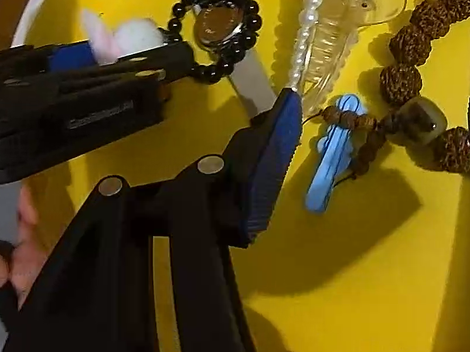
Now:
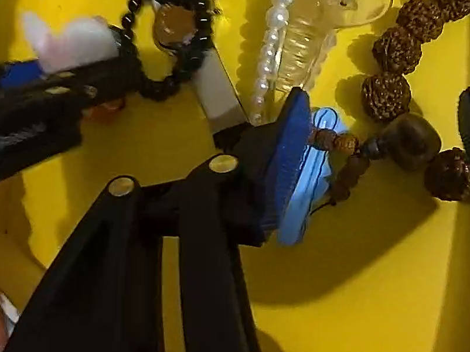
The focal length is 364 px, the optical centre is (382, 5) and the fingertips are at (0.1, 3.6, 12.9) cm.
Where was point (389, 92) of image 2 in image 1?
[402, 79]
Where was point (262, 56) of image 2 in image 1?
[295, 50]
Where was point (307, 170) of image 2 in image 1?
[332, 146]
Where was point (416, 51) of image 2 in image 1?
[427, 46]
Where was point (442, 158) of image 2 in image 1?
[448, 135]
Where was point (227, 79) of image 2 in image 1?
[263, 72]
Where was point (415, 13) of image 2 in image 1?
[425, 14]
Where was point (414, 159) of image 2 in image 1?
[424, 135]
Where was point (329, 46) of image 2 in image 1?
[352, 43]
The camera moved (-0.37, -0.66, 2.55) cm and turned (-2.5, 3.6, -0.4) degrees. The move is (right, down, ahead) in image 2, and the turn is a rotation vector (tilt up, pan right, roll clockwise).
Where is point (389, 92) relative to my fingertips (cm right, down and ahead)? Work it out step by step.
Match in image 1: (402, 79)
Lens distortion: small
Without the rotation = (402, 79) rotated by (2.5, -3.6, 0.4) degrees = (379, 63)
Shift in y = 63 - 92 = -29 px
Pixels from centre = 63 - 5 = 58 px
Depth = (focal length * move down - pixels from centre * move ahead) / shift = (364 * (-0.66) - 58 * 2.55) / (-29) = (-240.24 - 147.9) / (-29) = -388.14 / (-29) = 13.4 cm
Right of the camera = (x - centre x) * depth / focal length = (389 - 382) * 13.4 / 364 = 0.3 cm
Down from the camera = (y - centre y) * depth / focal length = (92 - 5) * 13.4 / 364 = 3.2 cm
Offset = (right, down, depth) - fingertips = (0.3, 3.2, 13.4) - (0.1, 3.6, 12.9) = (0.2, -0.4, 0.5) cm
Between the fingers? maybe
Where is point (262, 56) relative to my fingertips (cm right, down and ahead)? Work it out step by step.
Match in image 1: (295, 50)
Lens distortion: small
Without the rotation = (295, 50) rotated by (2.5, -3.6, 0.4) degrees = (271, 34)
Shift in y = 34 - 56 = -22 px
Pixels from centre = 34 - 5 = 29 px
Depth = (focal length * move down - pixels from centre * move ahead) / shift = (364 * (-0.66) - 29 * 2.55) / (-22) = (-240.24 - 73.95) / (-22) = -314.19 / (-22) = 14.3 cm
Right of the camera ≈ -5.0 cm
Down from the camera ≈ 2.1 cm
Offset = (right, down, depth) - fingertips = (-5.0, 2.1, 14.3) - (0.1, 3.6, 12.9) = (-5.1, -1.5, 1.4) cm
Between the fingers? no
